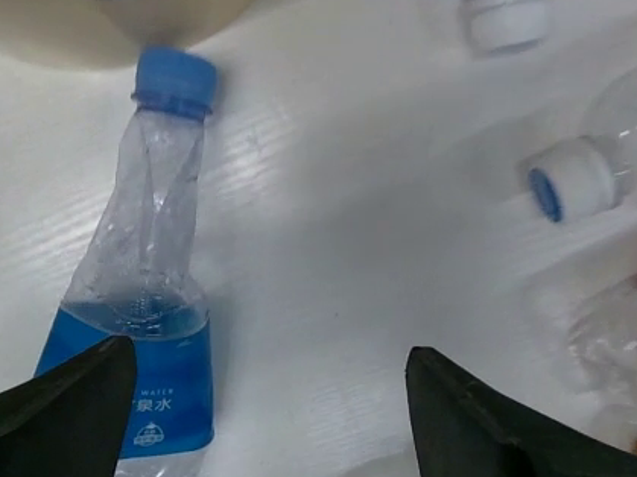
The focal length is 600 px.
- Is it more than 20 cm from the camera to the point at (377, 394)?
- yep
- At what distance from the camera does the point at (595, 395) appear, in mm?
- around 294 mm
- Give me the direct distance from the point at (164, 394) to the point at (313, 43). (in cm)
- around 17 cm
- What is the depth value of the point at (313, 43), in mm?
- around 271 mm
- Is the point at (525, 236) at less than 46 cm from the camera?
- yep
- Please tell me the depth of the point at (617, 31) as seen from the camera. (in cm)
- around 28 cm
